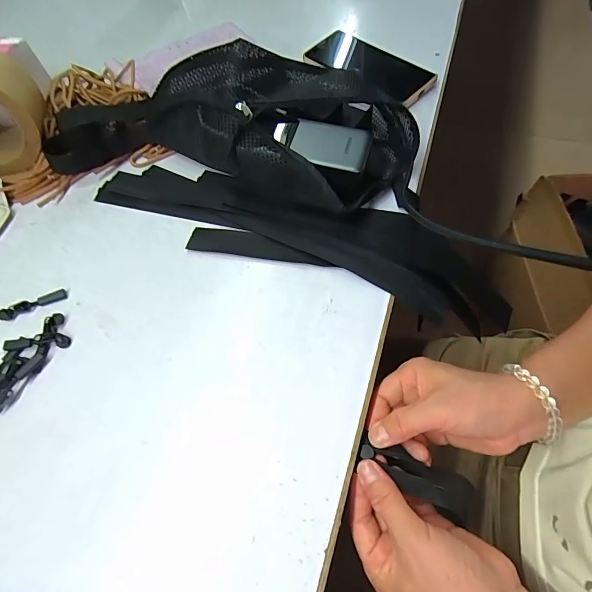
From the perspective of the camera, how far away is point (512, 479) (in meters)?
0.31

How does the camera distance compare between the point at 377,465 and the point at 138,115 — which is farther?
the point at 138,115

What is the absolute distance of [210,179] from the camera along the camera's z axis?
409mm

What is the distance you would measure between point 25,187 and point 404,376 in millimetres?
430

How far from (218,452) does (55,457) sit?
0.408ft

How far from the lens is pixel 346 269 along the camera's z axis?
0.34 meters

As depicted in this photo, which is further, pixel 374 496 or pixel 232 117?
pixel 232 117

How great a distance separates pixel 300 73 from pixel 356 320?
0.971 feet

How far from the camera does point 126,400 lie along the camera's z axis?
308 mm

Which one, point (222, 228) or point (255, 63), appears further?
point (255, 63)

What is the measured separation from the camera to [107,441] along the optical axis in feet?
0.96

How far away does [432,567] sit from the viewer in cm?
23.4

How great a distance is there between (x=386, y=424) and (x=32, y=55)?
564 millimetres

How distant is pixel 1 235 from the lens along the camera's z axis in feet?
1.26

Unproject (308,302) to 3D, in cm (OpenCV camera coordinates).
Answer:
(1.2, 0.6, 34.0)

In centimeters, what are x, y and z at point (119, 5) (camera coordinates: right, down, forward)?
(-49.5, -81.3, 105.3)

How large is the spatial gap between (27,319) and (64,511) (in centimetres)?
16.9

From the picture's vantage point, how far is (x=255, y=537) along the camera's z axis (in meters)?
0.26

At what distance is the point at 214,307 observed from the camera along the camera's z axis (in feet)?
1.12

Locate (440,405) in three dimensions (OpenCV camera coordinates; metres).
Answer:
(0.103, 0.078, 0.268)

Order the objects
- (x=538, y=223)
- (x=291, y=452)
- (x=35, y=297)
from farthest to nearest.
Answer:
(x=538, y=223), (x=35, y=297), (x=291, y=452)

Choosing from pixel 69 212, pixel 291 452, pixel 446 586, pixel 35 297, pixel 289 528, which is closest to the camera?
pixel 446 586

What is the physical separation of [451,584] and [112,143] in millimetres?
487
